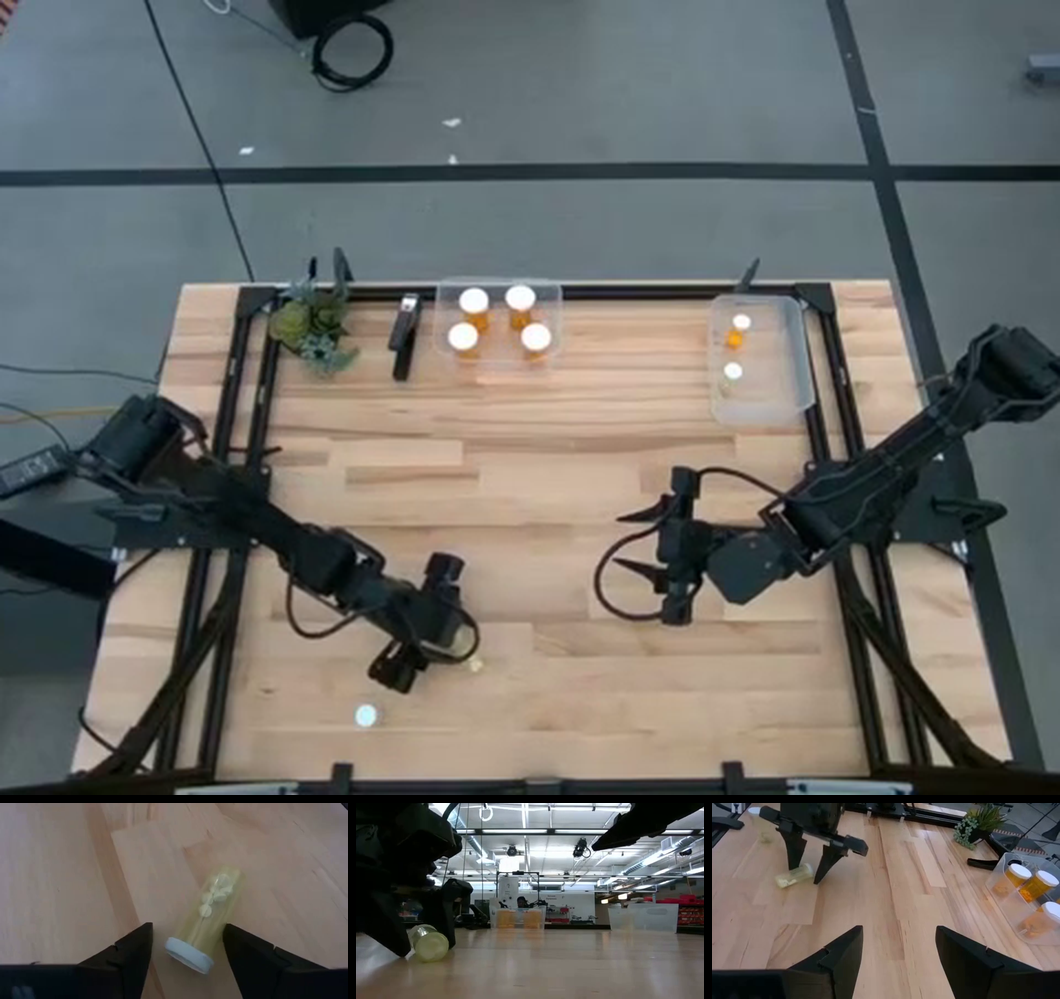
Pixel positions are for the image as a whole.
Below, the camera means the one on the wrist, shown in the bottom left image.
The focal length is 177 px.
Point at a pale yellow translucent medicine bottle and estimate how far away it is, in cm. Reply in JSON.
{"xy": [209, 920], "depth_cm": 10.9}
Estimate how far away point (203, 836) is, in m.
0.15
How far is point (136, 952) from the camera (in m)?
0.07
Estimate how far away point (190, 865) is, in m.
0.14
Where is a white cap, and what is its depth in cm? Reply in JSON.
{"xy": [189, 954], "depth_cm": 9.5}
